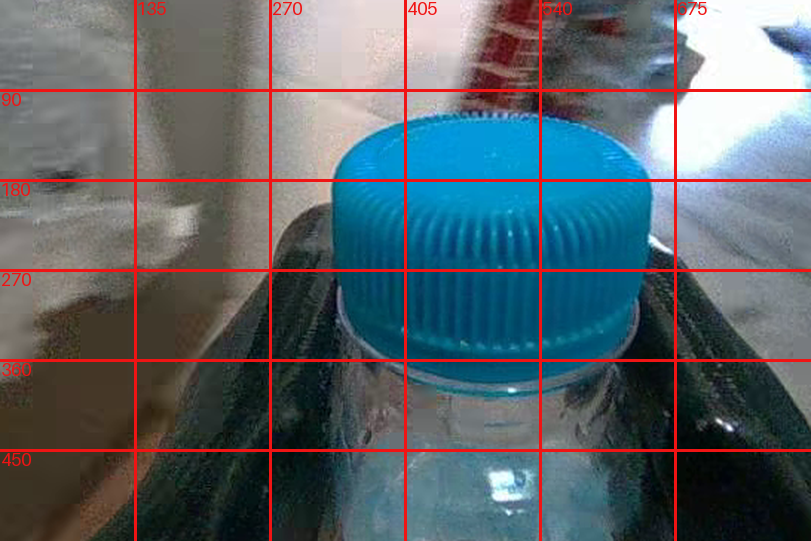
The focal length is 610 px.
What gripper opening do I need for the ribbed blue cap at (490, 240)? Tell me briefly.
The ribbed blue cap at (490, 240): about 3.3cm.
